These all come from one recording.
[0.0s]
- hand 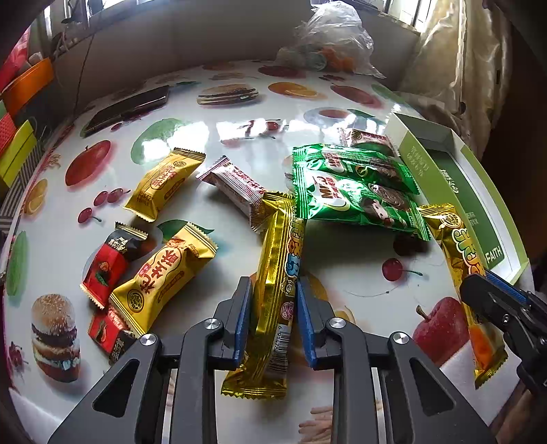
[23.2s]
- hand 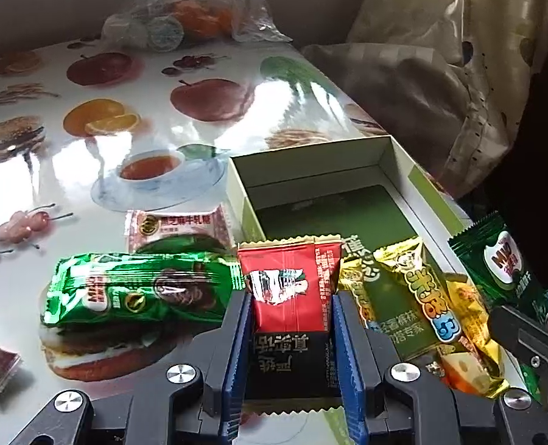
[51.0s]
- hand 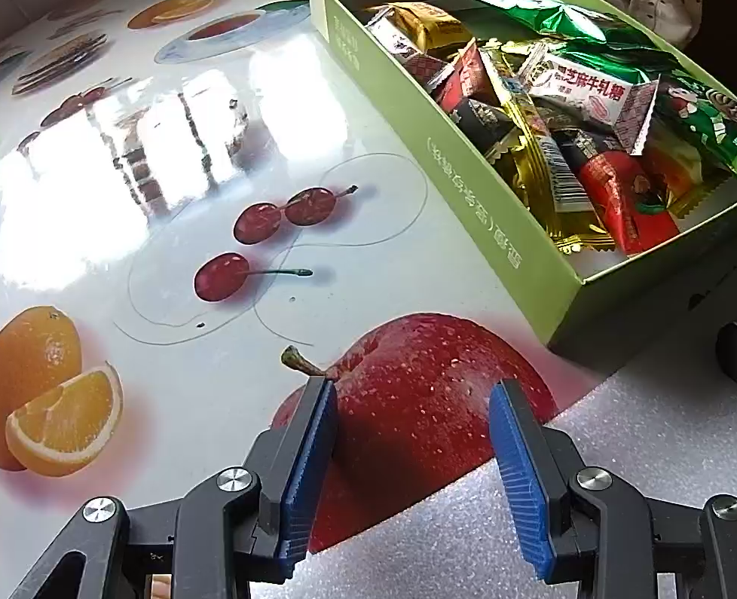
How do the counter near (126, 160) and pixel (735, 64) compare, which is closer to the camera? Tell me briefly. I'd say the counter near (126, 160).
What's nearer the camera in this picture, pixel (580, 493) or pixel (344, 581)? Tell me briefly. The nearer one is pixel (580, 493).
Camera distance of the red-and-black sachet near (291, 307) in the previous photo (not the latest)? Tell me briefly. I'd say 119 millimeters.
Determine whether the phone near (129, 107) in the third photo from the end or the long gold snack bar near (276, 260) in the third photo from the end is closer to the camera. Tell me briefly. The long gold snack bar is nearer.
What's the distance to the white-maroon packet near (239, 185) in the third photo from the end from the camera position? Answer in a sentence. The camera is 151 millimeters from the white-maroon packet near (239, 185) in the third photo from the end.
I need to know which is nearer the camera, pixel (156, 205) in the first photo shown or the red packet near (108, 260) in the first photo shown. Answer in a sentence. The closer one is the red packet near (108, 260) in the first photo shown.
